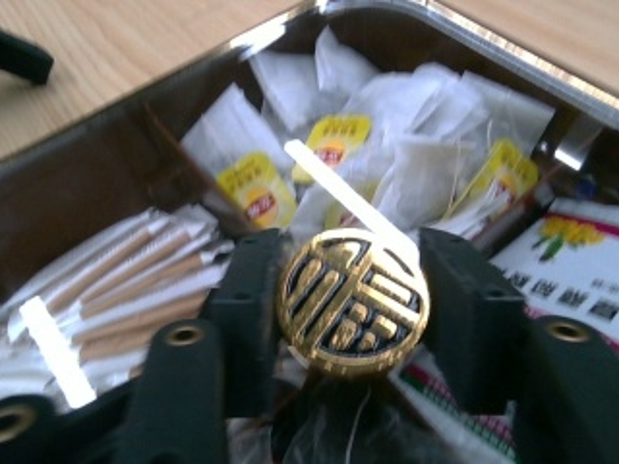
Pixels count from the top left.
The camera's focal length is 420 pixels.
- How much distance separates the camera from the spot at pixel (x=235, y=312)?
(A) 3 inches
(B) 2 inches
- (A)
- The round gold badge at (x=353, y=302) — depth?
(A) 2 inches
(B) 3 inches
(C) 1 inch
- (B)
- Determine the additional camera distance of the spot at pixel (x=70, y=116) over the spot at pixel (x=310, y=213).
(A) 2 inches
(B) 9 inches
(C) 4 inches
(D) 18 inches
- (C)
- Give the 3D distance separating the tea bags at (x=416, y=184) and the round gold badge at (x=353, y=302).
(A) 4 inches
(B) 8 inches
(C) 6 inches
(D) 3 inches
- (D)
